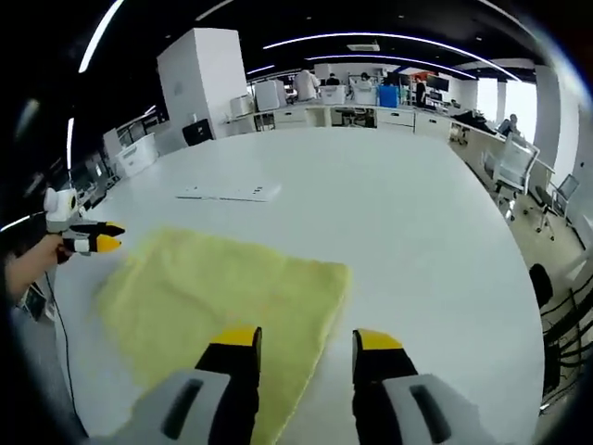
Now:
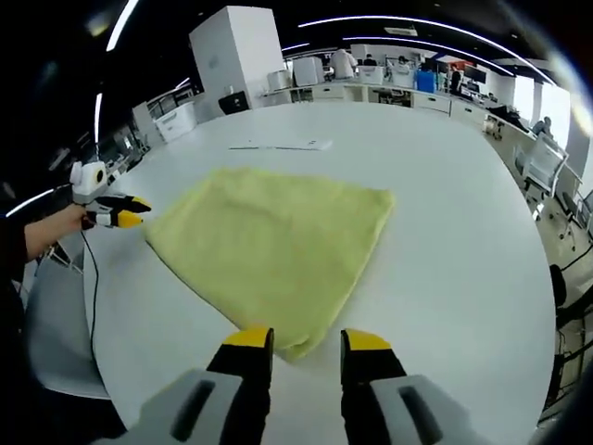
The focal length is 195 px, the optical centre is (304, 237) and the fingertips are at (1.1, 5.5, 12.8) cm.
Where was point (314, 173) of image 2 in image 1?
[256, 239]
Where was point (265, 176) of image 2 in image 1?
[203, 244]
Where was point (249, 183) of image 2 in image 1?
[184, 255]
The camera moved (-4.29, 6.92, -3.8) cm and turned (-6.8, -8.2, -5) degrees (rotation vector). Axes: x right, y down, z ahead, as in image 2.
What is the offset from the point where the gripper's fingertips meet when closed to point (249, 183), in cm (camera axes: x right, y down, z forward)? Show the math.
Match in image 1: (184, 255)
Lens distortion: too large to triangulate
Estimated depth: about 31.2 cm
Right of the camera: about -9.2 cm
Down from the camera: about -9.3 cm
Offset = (right, down, depth) - fingertips = (-9.2, -9.3, 31.2) - (1.1, 5.5, 12.8) = (-10.3, -14.8, 18.4) cm
Is that point where the fingertips would close? no
